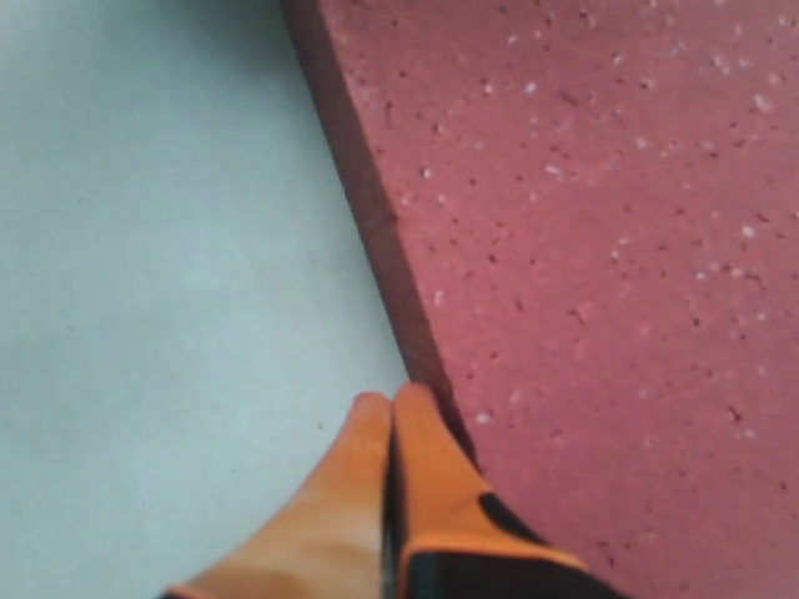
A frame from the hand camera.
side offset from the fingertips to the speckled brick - right by 0.034 m
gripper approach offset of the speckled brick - 0.017 m
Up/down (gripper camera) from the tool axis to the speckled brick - up
